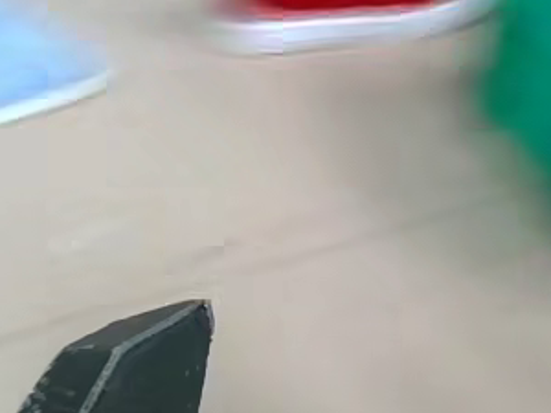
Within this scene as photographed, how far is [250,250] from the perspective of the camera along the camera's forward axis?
0.27 metres

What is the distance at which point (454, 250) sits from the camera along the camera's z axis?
0.26 meters

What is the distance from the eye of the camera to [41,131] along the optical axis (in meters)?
0.38

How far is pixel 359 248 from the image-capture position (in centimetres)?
26.7

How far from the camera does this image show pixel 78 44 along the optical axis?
44.1 centimetres

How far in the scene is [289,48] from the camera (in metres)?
0.45

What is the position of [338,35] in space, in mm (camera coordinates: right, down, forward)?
(40, -104, 452)

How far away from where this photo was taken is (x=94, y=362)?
2.93 inches

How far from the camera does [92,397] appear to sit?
69 mm

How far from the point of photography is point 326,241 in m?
0.27
